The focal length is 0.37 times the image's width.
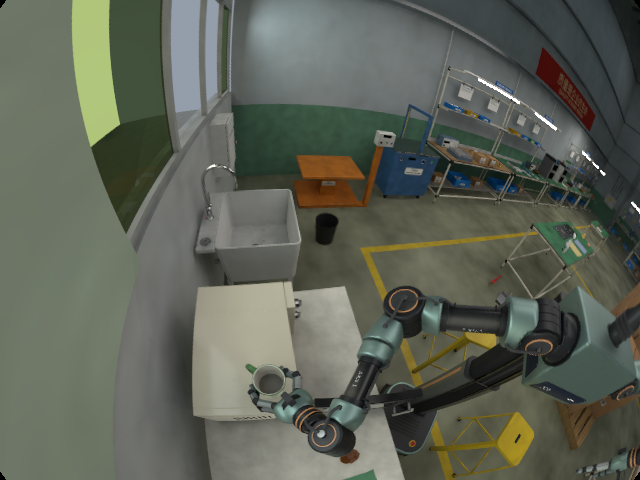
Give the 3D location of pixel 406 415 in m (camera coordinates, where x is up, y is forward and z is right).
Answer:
(-1.121, 1.162, 0.553)

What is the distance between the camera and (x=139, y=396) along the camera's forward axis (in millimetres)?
427

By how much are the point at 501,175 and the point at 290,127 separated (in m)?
4.98

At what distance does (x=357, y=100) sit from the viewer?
289.2cm

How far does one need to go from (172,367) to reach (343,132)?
337.2 centimetres

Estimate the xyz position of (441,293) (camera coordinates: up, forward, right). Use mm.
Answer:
(-558, 2219, 1266)

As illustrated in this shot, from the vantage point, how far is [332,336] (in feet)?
3.28

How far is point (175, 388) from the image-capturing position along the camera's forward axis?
66.9cm

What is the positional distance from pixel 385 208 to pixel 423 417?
2.59 m

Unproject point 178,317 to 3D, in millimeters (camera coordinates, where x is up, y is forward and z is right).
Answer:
(-337, 871, -615)

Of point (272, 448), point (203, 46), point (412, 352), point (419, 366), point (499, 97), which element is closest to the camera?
point (272, 448)

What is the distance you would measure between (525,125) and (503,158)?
3.507ft

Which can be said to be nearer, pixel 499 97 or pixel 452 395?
pixel 452 395

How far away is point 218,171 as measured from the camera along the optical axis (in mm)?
1799

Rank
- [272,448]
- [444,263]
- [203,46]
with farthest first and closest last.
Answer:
1. [444,263]
2. [203,46]
3. [272,448]

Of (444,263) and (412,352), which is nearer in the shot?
(412,352)

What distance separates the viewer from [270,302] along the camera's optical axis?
79.1 centimetres

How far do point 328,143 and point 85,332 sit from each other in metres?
3.47

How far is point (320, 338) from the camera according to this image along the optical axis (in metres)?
0.99

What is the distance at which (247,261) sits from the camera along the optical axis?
1.33 m

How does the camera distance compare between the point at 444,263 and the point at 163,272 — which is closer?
the point at 163,272

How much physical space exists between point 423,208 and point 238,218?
270.7 cm

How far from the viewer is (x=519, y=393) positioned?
1375 millimetres
